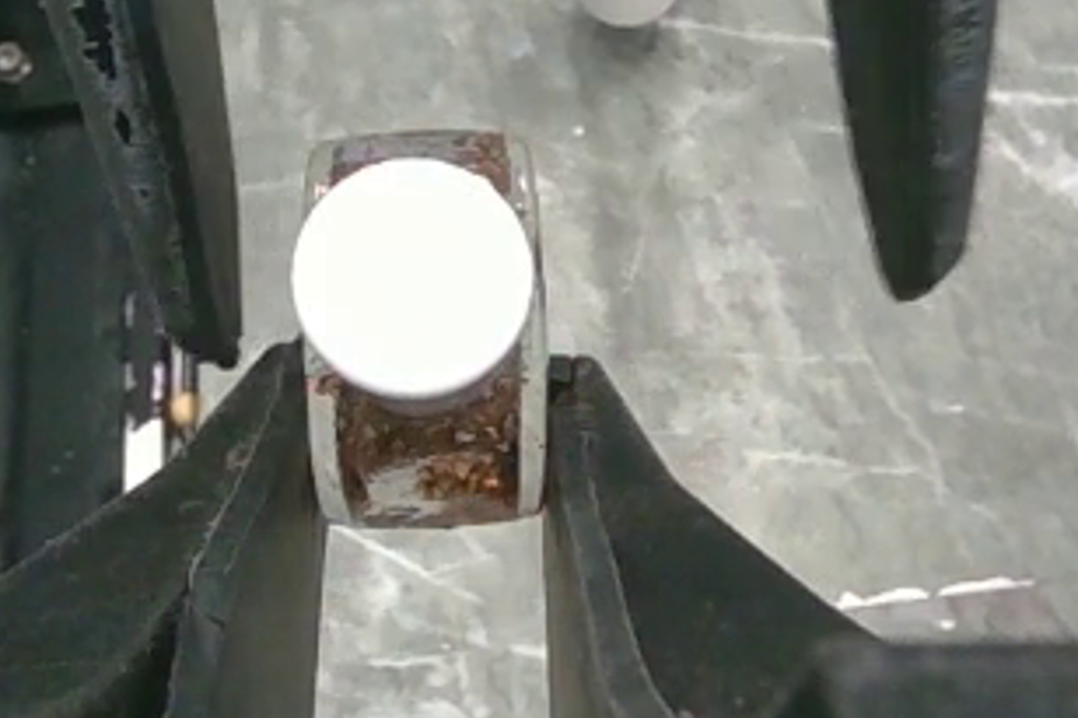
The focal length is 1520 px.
grip width for the white cap at (407, 264):
1.5 cm
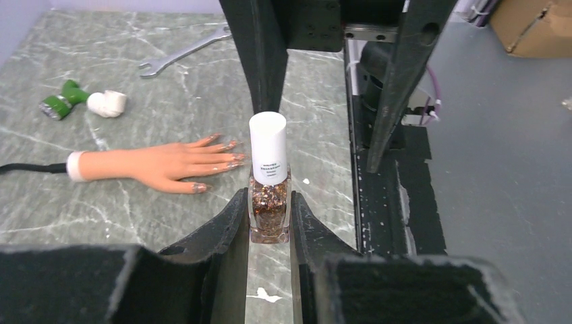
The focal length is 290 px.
grip width for the small nail polish bottle at (268, 183):
1.9 cm
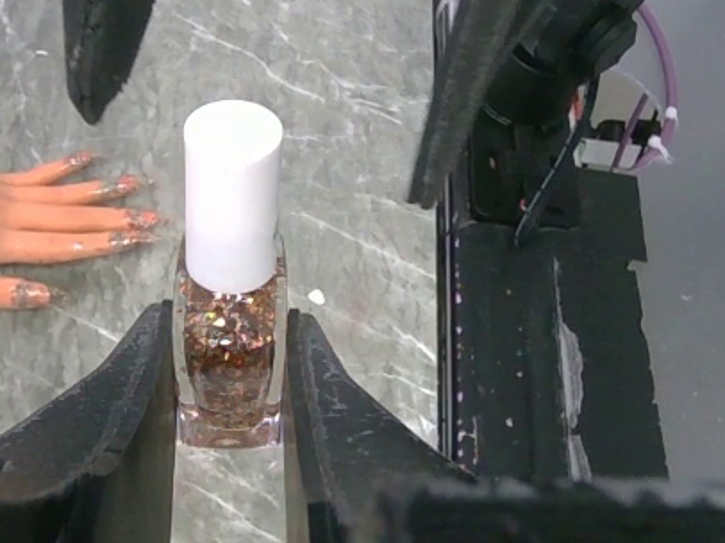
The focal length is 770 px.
grip width for the glitter bottle at (227, 277):
1.9 cm
